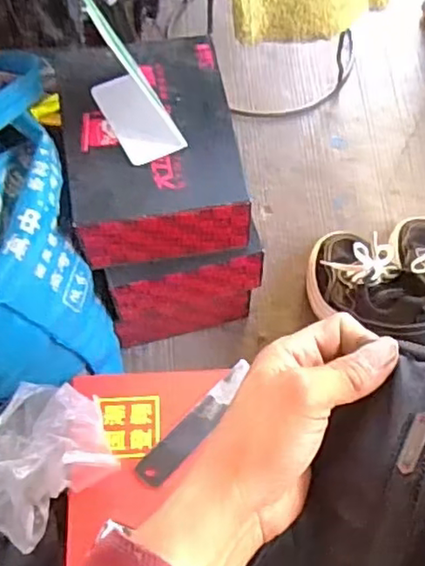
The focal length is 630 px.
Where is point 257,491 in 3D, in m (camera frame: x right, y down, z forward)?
(0.021, 0.097, 0.282)

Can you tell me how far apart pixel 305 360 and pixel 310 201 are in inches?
22.87

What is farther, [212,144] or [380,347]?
[212,144]

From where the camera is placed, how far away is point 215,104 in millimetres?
667

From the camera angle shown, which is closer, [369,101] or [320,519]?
[320,519]

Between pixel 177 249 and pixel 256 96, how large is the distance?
1.262 feet

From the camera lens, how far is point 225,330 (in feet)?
2.631

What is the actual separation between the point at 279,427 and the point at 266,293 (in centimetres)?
54.8

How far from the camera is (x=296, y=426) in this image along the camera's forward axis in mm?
286

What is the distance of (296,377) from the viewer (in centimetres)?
29.2

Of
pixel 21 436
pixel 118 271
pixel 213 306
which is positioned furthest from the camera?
pixel 213 306

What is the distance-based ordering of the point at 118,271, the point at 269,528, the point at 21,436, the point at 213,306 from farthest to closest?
the point at 213,306, the point at 118,271, the point at 21,436, the point at 269,528

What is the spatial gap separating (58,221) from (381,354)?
379mm

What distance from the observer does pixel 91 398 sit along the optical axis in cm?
62.4

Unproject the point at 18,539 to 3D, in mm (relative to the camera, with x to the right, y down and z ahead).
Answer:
(-171, 226, 539)

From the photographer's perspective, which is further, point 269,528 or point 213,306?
point 213,306

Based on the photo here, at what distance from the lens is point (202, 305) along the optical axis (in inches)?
29.54

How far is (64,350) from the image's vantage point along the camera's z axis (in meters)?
0.633

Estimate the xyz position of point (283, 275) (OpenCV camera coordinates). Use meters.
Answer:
(0.095, -0.008, 0.842)

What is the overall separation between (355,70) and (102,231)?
21.62 inches

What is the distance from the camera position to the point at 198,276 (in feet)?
2.319

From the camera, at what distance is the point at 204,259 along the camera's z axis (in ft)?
2.257

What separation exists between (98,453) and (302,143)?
0.553 m
